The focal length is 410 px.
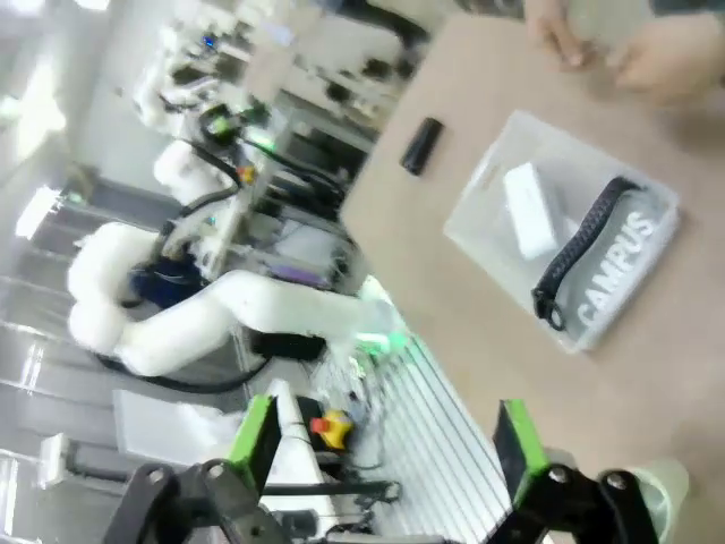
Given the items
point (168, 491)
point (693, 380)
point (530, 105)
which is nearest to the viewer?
point (168, 491)

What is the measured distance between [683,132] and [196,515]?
527 millimetres

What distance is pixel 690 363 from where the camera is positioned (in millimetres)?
314

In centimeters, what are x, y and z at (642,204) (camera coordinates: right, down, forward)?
(29.7, -8.3, 35.0)

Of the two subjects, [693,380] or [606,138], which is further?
[606,138]

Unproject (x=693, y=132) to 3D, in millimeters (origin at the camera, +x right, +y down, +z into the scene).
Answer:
(372, -168, 320)

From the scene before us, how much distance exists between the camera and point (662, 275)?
0.357m

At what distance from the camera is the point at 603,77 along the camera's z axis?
1.401 ft

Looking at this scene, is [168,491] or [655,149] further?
[655,149]

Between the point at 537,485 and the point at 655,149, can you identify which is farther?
the point at 655,149

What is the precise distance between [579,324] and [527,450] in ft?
1.106

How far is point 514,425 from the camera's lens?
12.0cm

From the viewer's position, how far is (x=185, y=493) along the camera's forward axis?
9.5 cm

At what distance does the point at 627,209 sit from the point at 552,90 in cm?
24.9

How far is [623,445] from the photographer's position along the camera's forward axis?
35.5 cm

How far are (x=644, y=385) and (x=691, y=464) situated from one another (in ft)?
0.347

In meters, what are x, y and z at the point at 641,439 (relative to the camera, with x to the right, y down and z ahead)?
(0.301, 0.162, 0.339)

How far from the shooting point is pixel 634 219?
35.4 centimetres

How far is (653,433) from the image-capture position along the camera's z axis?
33.0 cm

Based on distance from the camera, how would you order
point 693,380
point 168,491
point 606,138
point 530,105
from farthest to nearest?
point 530,105 → point 606,138 → point 693,380 → point 168,491

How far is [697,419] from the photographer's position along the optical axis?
292 millimetres

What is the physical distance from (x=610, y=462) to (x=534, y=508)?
0.384 metres

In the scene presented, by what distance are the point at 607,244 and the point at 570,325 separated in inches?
3.72
